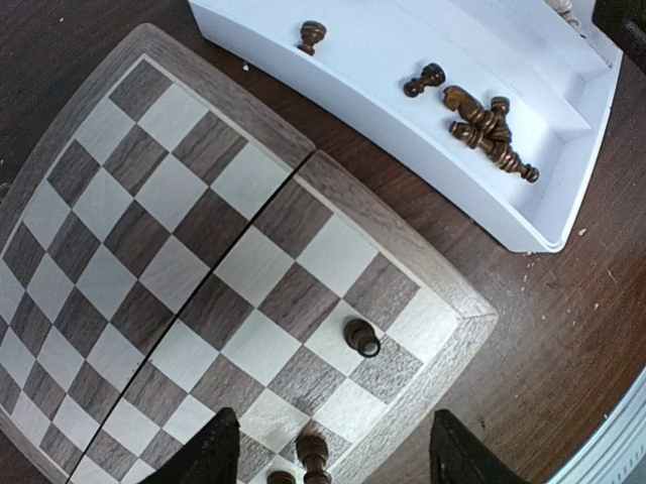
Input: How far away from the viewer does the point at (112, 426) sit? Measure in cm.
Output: 15.3
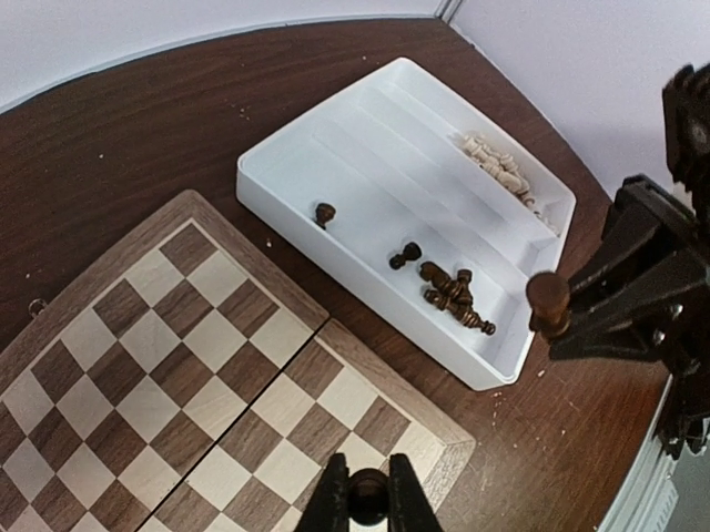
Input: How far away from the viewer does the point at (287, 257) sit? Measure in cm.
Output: 28.7
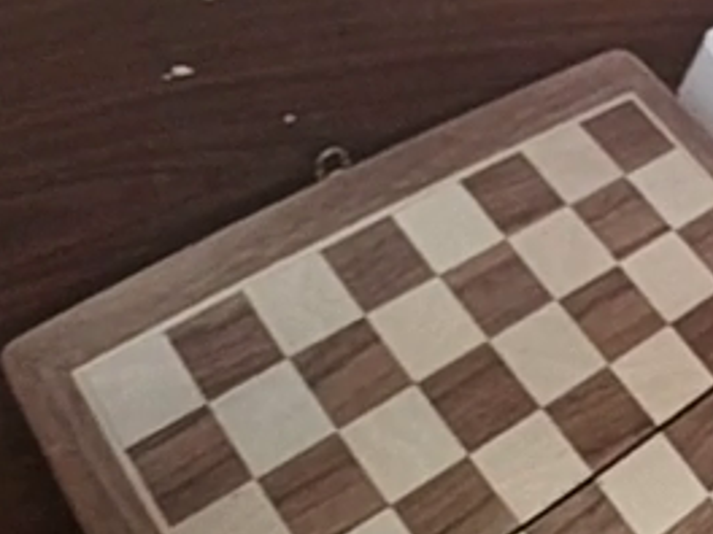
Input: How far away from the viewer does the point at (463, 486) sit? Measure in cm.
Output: 28.0
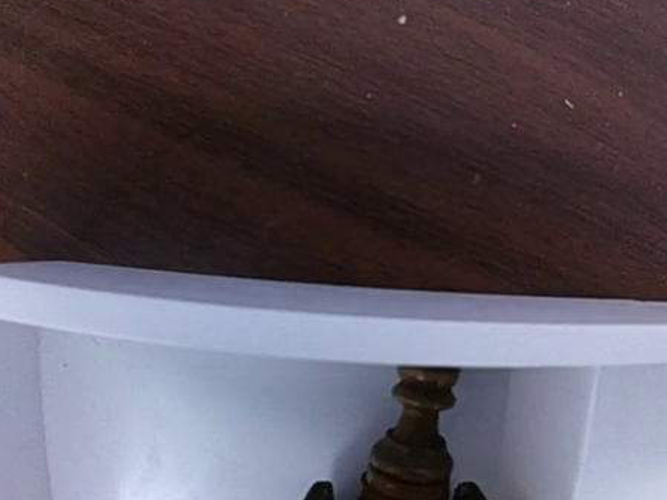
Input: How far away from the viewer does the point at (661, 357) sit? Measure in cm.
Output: 6.0
